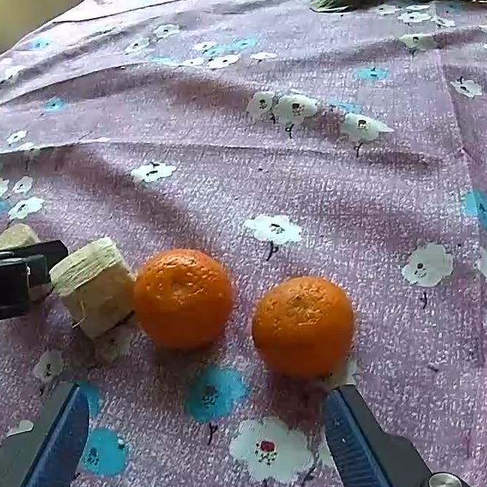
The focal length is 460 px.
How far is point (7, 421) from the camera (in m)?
0.176
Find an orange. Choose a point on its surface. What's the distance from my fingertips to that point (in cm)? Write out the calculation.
Where the fingertips would meet: pixel (208, 397), depth: about 12.9 cm
Orange: pixel (305, 316), depth: about 14.2 cm
Forward = object depth - fingertip depth = 14.2 - 12.9 = 1.3 cm
Right of the fingertips: about 3.0 cm
Down from the fingertips: about -2.2 cm
Straight-line distance = sqrt(forward^2 + right^2 + down^2) = sqrt(1.3^2 + 3.0^2 + (-2.2)^2) = 3.9 cm
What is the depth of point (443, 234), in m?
0.165
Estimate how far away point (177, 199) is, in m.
0.223
